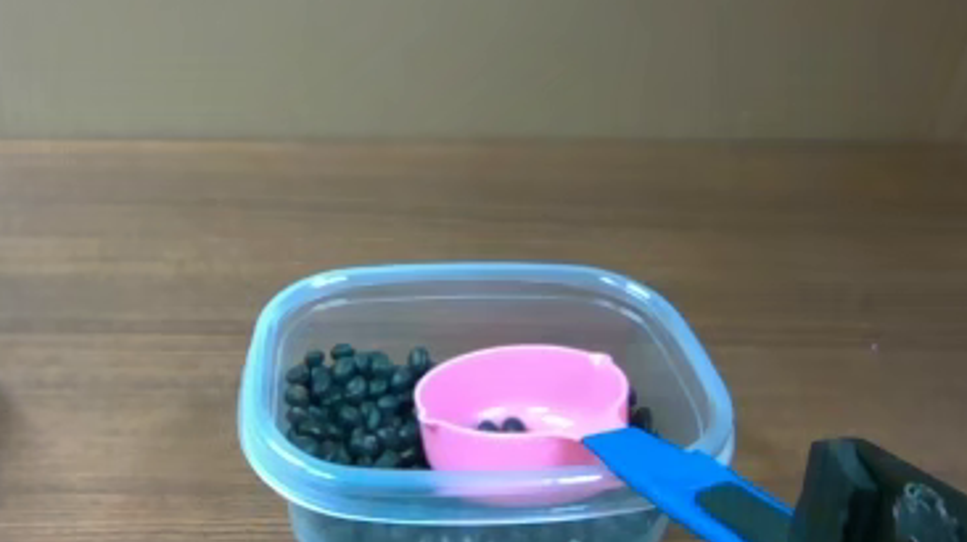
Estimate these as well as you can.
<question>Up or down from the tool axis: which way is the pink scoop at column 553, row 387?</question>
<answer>down</answer>
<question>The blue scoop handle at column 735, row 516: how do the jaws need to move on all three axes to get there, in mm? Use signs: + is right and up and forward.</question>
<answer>82, -97, 85</answer>
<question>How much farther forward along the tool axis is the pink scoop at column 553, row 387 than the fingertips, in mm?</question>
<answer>189</answer>
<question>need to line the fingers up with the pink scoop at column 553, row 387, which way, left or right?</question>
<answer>right</answer>
